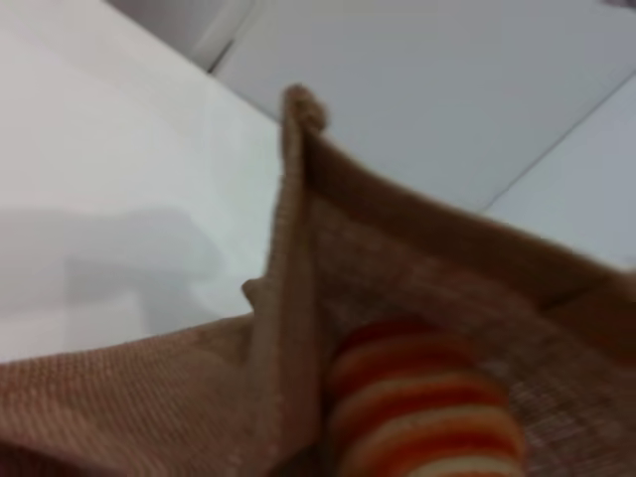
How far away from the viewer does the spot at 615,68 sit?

796 millimeters

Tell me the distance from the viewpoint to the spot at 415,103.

771 millimeters

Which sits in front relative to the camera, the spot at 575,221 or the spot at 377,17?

the spot at 377,17

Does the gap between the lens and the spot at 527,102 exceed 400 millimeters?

yes

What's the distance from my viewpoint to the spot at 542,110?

815 millimeters

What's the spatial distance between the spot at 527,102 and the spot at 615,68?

121 millimeters

